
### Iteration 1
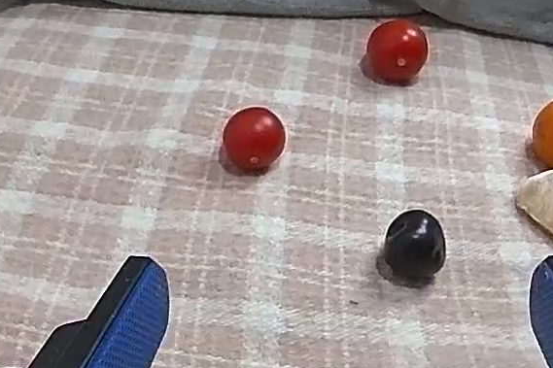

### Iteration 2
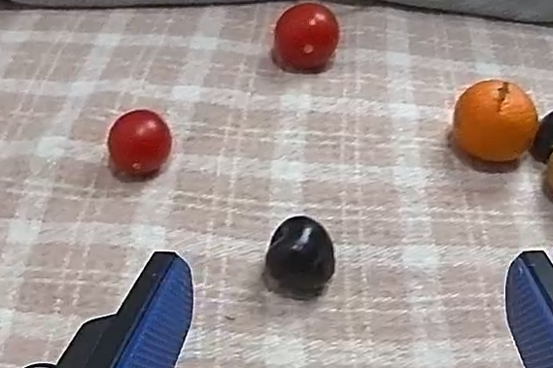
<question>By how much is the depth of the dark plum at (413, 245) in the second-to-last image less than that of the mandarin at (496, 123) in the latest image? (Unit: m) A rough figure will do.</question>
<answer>0.04 m</answer>
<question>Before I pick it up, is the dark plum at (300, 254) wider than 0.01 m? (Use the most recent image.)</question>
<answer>yes</answer>
